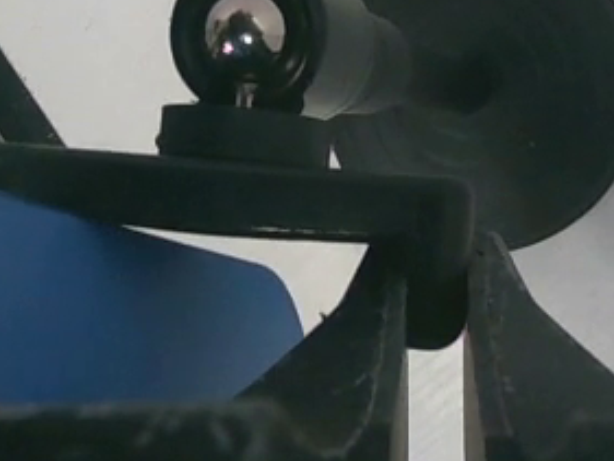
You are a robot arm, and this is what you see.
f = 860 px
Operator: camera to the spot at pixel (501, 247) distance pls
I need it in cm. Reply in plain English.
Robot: Roughly 13.3 centimetres.
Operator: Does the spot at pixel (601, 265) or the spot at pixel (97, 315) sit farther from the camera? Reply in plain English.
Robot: That's the spot at pixel (601, 265).
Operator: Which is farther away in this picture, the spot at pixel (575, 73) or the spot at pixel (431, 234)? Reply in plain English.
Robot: The spot at pixel (575, 73) is deeper.
